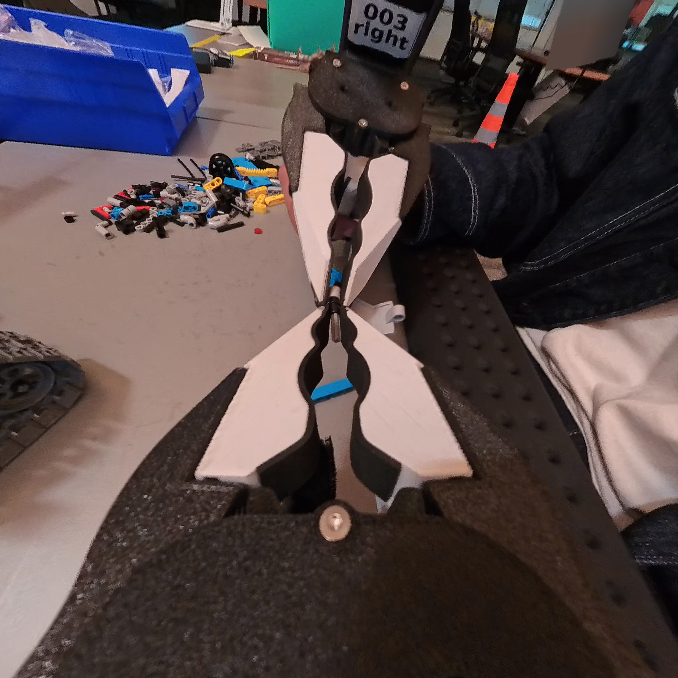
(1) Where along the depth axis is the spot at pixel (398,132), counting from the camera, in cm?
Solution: 17.2
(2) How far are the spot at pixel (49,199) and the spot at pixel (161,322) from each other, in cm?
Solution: 23.4
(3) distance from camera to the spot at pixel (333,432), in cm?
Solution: 19.2
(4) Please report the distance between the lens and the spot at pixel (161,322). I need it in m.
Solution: 0.229
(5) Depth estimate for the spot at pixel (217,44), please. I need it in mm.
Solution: 964
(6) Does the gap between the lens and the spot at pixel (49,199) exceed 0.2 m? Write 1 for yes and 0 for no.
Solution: 1
